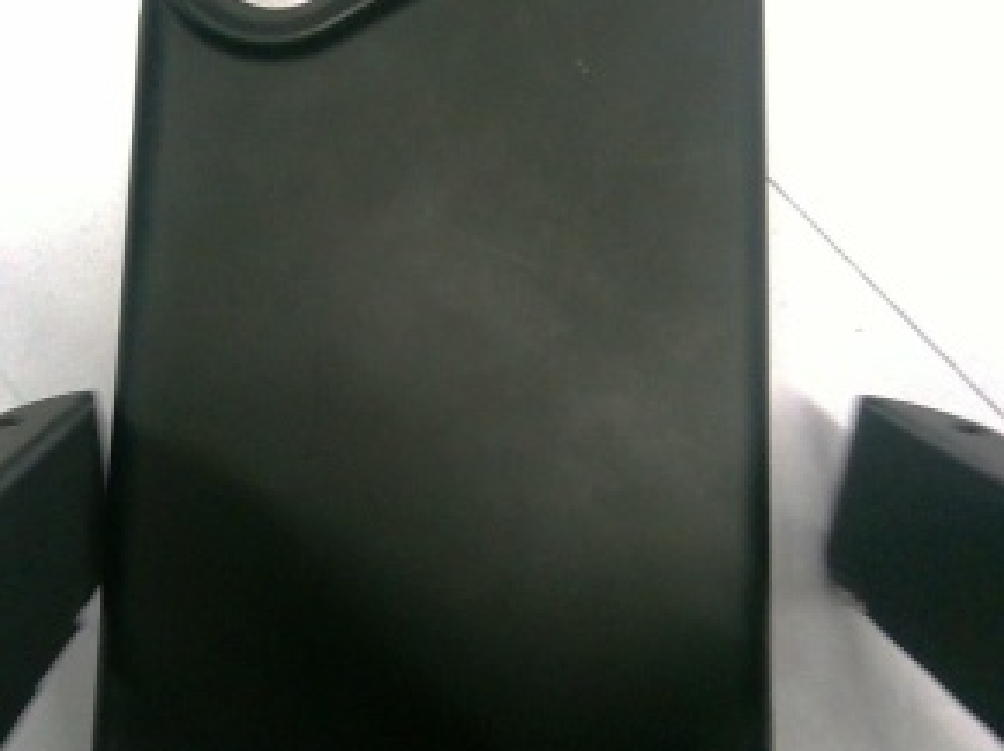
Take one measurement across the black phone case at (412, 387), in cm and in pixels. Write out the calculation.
Physical span ≈ 6.9 cm
Opposite edges: (119, 387), (763, 387)
Apparent span = 763 − 119 = 644 px
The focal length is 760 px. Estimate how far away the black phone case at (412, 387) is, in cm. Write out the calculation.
Distance from the camera = focal length × physical span ÷ apparent span = 760 × 6.9 ÷ 644 = 8.1 cm
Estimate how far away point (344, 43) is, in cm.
9.1
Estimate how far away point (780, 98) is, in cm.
10.0
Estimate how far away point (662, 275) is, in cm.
7.9
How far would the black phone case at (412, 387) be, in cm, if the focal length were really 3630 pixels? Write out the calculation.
Distance from the camera = focal length × physical span ÷ apparent span = 3630 × 6.9 ÷ 644 = 38.9 cm
